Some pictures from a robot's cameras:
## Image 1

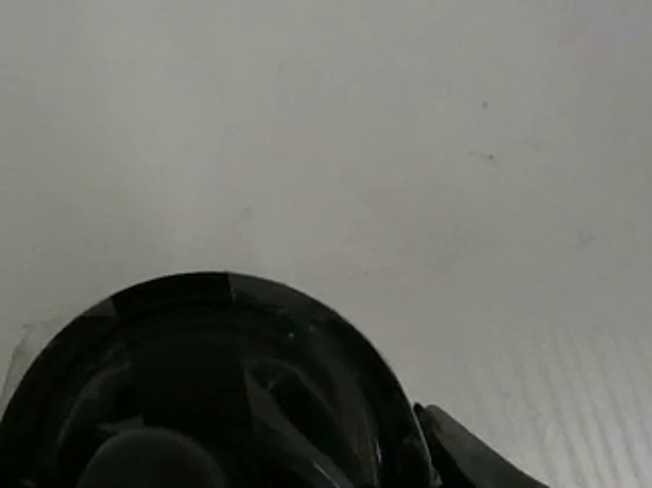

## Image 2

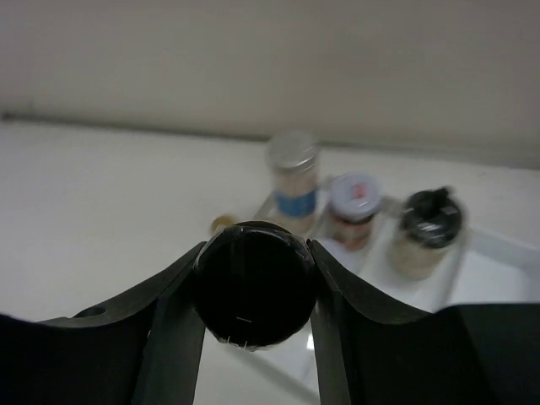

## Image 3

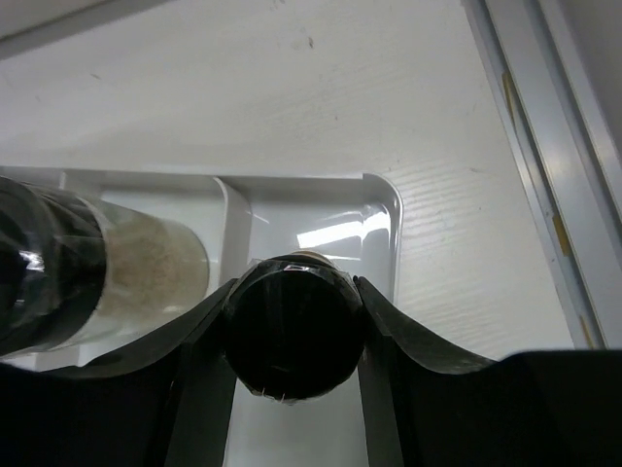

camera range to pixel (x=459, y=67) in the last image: 22.1 cm
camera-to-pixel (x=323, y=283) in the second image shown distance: 9.9 cm
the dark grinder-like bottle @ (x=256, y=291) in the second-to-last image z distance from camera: 11.0 cm
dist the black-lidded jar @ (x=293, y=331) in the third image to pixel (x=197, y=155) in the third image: 16.5 cm
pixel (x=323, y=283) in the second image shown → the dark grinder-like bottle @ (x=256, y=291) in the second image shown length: 2.4 cm
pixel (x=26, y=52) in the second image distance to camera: 54.3 cm
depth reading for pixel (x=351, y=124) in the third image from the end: 22.9 cm
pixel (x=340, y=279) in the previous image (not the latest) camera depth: 9.6 cm
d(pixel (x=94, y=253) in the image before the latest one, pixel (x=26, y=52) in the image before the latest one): 35.3 cm
